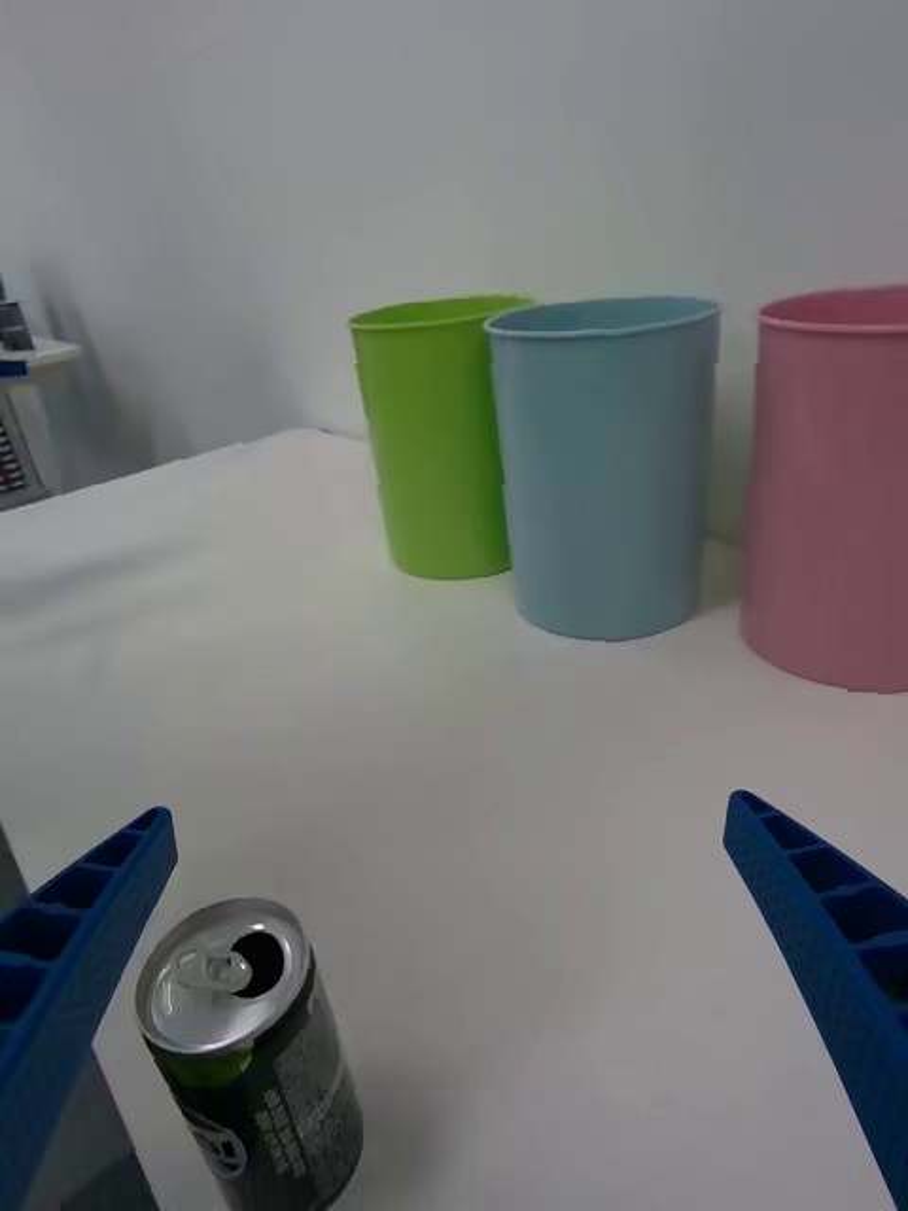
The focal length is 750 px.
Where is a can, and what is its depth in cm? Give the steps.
Location: (250, 1077)
Endpoints: (169, 1088), (337, 1036)
Apparent size = sqrt((337 - 169)**2 + (1088 - 1036)**2) = 176 px
True size ~ 5.1 cm
Distance from the camera = focal length * true size / apparent size = 750 * 5.1 / 176 = 21.7 cm
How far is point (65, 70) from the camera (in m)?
1.423
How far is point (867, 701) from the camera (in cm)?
46.0
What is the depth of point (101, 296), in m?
1.762
